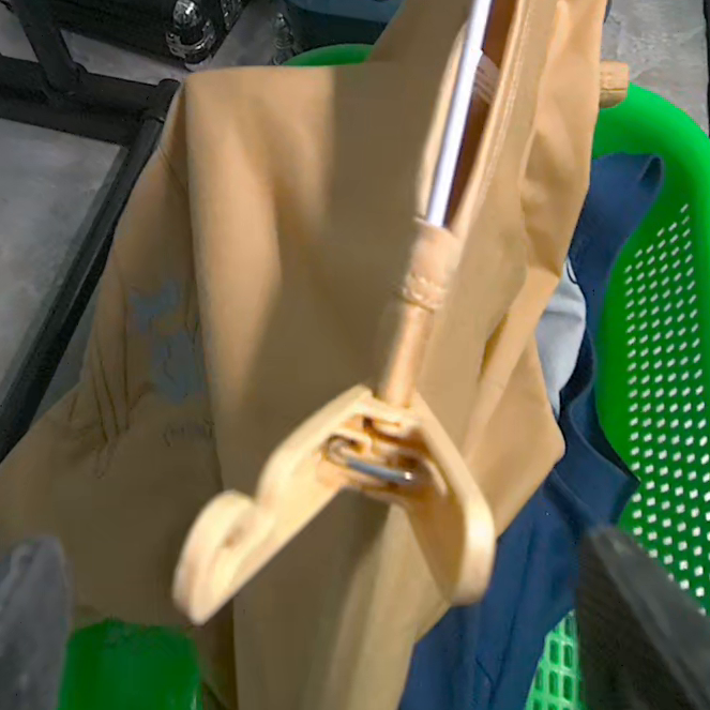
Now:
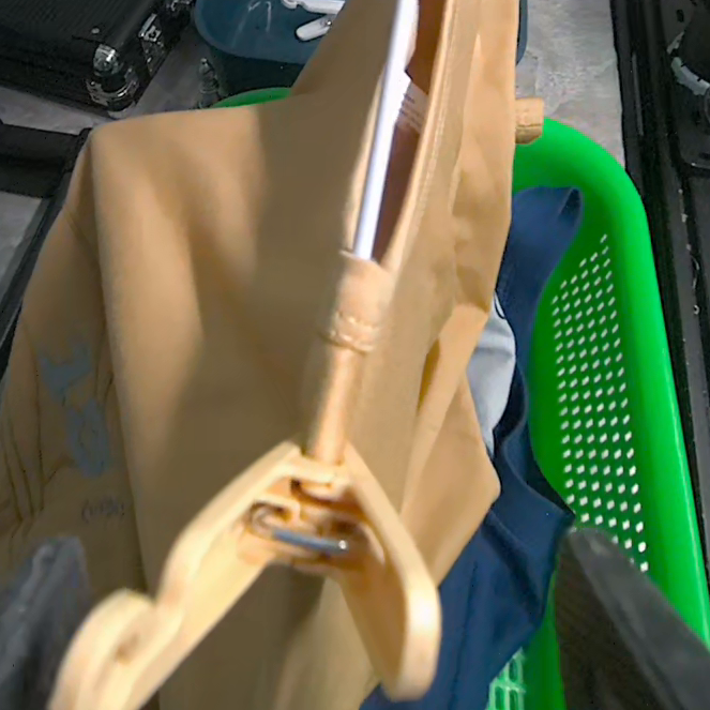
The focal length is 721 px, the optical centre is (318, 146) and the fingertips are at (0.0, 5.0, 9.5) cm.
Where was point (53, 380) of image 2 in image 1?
[140, 312]
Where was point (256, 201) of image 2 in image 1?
[329, 161]
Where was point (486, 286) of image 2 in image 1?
[559, 251]
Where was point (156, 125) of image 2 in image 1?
[242, 78]
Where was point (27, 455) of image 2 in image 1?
[113, 381]
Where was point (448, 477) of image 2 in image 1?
[511, 436]
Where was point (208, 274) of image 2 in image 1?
[287, 225]
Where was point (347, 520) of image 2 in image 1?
[413, 456]
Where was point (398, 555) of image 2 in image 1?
[459, 486]
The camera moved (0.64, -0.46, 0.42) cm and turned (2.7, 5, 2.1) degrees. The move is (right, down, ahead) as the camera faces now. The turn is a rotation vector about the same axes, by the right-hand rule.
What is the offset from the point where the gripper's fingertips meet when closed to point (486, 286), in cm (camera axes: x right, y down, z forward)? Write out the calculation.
Same point in image 1: (559, 251)
Lens distortion: small, but non-square pixels can throw off triangulation
Depth by eye ≈ 34.1 cm
Right of the camera ≈ 7.9 cm
Down from the camera ≈ 6.2 cm
From the fingertips = (right, down, depth) − fingertips = (7.9, 6.2, 34.1) − (0.0, 5.0, 9.5) = (7.9, 1.2, 24.6) cm
Between the fingers? no
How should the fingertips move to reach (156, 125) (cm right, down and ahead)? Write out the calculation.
Same point in image 1: (242, 78)
Lens distortion: small
Corrected for the turn = (242, 78) rotated by (-2.7, -5, -2.1) degrees = (176, 116)
Shift in x = 176 − 156 = 20 px
Pixels from centre = 176 − 318 = -142 px
Depth = (focal length × move right − pixels from centre × move ahead) ÷ shift = (721 × 0.64 − (-142) × 0.42) ÷ 20 = (461.44 − (-59.64)) ÷ 20 = 521.08 ÷ 20 = 26.1 cm
Right of the camera = (x − centre x) × depth ÷ focal length = (156 − 318) × 26.1 ÷ 721 = -5.9 cm
Down from the camera = (y − centre y) × depth ÷ focal length = (125 − 146) × 26.1 ÷ 721 = -0.8 cm
From the fingertips = (right, down, depth) − fingertips = (-5.9, -0.8, 26.1) − (0.0, 5.0, 9.5) = (-5.9, -5.8, 16.6) cm
Between the fingers? no
